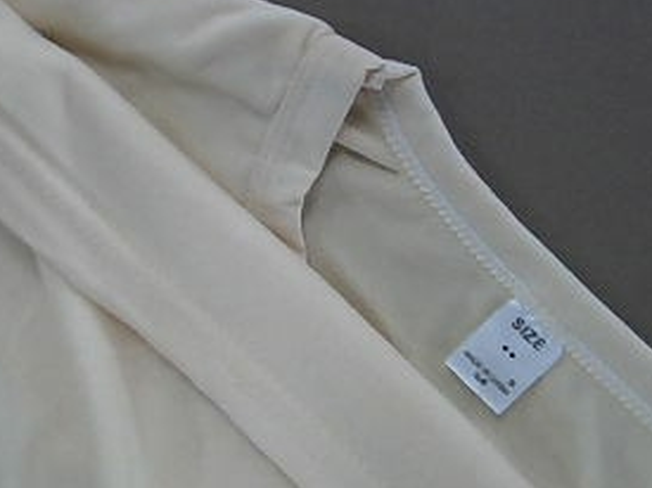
dist point 513,103 to point 356,53?
(1) 3.0 inches
(2) 1.8 inches
(3) 1.1 inches
Answer:
2
So how far away from us is point 252,349 in this picture?
(1) 11.6 inches
(2) 6.0 inches
Answer:
1
distance camera point 356,53
(1) 11.5 inches
(2) 24.1 inches
Answer:
1
